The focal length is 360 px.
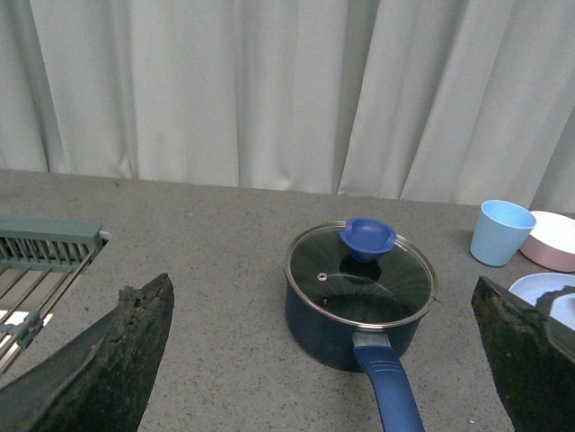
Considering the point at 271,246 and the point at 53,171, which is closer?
the point at 271,246

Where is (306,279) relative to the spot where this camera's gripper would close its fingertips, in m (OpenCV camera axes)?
(0.011, 0.045, 0.296)

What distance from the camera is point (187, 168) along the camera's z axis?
0.705 m

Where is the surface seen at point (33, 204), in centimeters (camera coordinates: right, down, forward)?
(-45.1, -3.1, 63.2)

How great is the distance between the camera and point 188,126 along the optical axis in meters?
0.654

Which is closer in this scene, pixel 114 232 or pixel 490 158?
pixel 114 232

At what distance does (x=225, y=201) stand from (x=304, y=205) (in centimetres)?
14.9

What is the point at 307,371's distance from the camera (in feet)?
1.270

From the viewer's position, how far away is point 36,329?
45.0 centimetres

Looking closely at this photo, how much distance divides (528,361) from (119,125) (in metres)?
0.740

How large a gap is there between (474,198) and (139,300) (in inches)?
29.98

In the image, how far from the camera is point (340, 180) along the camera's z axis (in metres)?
0.702

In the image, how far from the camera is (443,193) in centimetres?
70.9

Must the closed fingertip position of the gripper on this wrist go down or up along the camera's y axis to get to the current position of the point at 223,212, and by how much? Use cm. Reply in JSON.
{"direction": "up", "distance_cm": 3.5}

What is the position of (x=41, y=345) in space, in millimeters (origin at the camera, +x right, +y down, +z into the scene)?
(-276, 138, 399)

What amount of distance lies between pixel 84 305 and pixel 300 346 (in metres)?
0.276

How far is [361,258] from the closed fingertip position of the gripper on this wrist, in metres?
0.279

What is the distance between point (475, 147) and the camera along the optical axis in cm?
66.2

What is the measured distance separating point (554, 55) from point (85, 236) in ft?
2.607

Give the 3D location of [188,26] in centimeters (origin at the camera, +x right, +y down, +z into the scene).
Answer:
(-15.6, -30.8, 56.2)

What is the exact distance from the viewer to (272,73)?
1.977ft

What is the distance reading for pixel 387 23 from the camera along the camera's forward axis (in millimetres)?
533

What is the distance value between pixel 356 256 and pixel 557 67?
502 mm

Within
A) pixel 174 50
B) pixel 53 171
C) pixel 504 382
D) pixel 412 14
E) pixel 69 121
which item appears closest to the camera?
pixel 504 382

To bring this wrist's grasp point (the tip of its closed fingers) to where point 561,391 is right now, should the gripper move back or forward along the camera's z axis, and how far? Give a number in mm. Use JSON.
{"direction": "back", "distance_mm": 32}

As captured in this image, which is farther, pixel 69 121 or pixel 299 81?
pixel 69 121

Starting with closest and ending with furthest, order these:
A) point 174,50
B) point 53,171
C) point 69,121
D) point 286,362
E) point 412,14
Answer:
point 286,362 < point 412,14 < point 174,50 < point 69,121 < point 53,171
